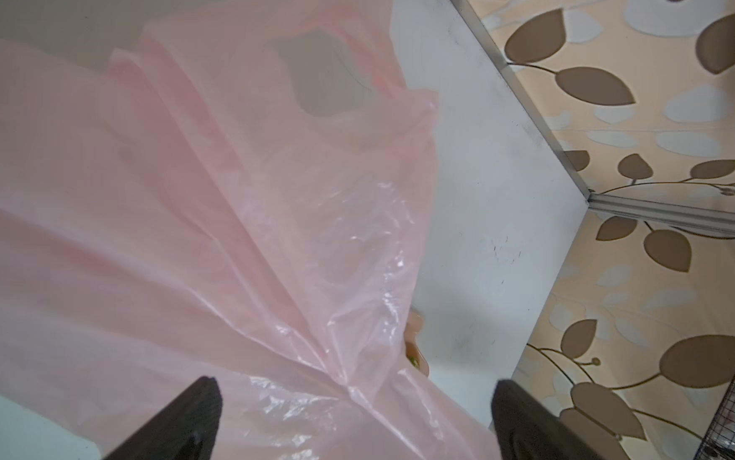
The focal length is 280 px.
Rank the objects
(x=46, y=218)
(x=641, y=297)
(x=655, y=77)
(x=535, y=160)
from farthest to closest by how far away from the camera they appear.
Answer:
(x=641, y=297)
(x=535, y=160)
(x=655, y=77)
(x=46, y=218)

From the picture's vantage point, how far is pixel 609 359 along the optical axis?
26.76 inches

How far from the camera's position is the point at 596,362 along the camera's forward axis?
0.695 metres

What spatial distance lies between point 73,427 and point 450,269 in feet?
1.615

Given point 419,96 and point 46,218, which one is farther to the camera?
point 419,96

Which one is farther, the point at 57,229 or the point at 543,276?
the point at 543,276

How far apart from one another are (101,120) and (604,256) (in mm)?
980

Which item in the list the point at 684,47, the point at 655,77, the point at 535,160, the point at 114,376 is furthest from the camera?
the point at 535,160

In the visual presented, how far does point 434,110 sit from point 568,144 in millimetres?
371

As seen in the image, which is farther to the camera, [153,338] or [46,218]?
[153,338]

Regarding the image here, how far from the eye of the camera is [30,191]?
193mm

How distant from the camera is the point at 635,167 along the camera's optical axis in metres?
0.571

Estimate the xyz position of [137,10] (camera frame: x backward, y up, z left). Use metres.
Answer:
(-0.211, 0.157, 0.177)

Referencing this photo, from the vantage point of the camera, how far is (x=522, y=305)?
2.266ft

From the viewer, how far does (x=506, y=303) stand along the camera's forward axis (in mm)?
639

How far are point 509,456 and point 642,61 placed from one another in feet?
1.587

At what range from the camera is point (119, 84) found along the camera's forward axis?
0.214m

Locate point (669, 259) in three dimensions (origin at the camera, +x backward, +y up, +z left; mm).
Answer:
(-658, -63, -677)

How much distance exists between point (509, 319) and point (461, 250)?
0.939 feet

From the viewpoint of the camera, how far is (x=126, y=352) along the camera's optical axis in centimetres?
23.5

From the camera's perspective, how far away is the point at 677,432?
0.578 m

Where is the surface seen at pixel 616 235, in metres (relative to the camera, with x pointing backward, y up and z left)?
(-0.738, -0.014, -0.630)

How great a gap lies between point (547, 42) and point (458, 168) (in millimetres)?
187
